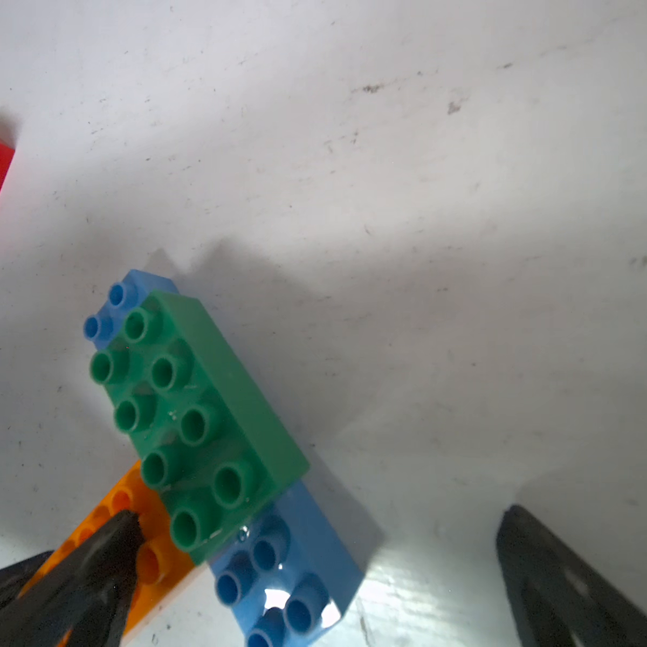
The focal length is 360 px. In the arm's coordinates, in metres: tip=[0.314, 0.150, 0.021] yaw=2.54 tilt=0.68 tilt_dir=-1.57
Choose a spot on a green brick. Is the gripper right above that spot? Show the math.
Green brick: pixel (199, 419)
Where the gripper would land: (356, 492)
Offset right in the picture ≈ -0.030 m
Offset up in the picture ≈ 0.026 m
Picture right, in the arm's axes = (cos(yaw), sin(yaw)) = (cos(2.54), sin(2.54)) = (-0.824, 0.566)
Picture up, in the arm's axes = (-sin(yaw), cos(yaw)) = (-0.566, -0.824)
Move = offset right · picture right + offset up · picture up = -0.030 · (-0.824, 0.566) + 0.026 · (-0.566, -0.824) = (0.010, -0.038) m
New position = tip + move = (0.314, 0.150) + (0.010, -0.038) = (0.324, 0.112) m
Length of the move = √(0.010² + (-0.038)²) = 0.039 m
Lined up (within 0.02 m)? 0.039 ≥ 0.02, so no
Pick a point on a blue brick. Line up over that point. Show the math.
Blue brick: pixel (288, 578)
Where the gripper would land: (356, 492)
Offset right in the picture ≈ -0.013 m
Offset up in the picture ≈ -0.016 m
Picture right, in the arm's axes = (cos(yaw), sin(yaw)) = (cos(2.54), sin(2.54)) = (-0.824, 0.566)
Picture up, in the arm's axes = (-sin(yaw), cos(yaw)) = (-0.566, -0.824)
Move = offset right · picture right + offset up · picture up = -0.013 · (-0.824, 0.566) + (-0.016) · (-0.566, -0.824) = (0.020, 0.006) m
New position = tip + move = (0.314, 0.150) + (0.020, 0.006) = (0.334, 0.156) m
Length of the move = √(0.020² + 0.006²) = 0.021 m
Lined up to begin with (within 0.02 m)? 0.021 ≥ 0.02, so no
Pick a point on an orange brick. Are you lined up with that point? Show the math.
Orange brick: pixel (153, 559)
Where the gripper would land: (356, 492)
Offset right in the picture ≈ -0.040 m
Offset up in the picture ≈ -0.007 m
Picture right, in the arm's axes = (cos(yaw), sin(yaw)) = (cos(2.54), sin(2.54)) = (-0.824, 0.566)
Picture up, in the arm's axes = (-sin(yaw), cos(yaw)) = (-0.566, -0.824)
Move = offset right · picture right + offset up · picture up = -0.040 · (-0.824, 0.566) + (-0.007) · (-0.566, -0.824) = (0.037, -0.017) m
New position = tip + move = (0.314, 0.150) + (0.037, -0.017) = (0.351, 0.133) m
Length of the move = √(0.037² + (-0.017)²) = 0.041 m
Lined up (within 0.02 m)? 0.041 ≥ 0.02, so no
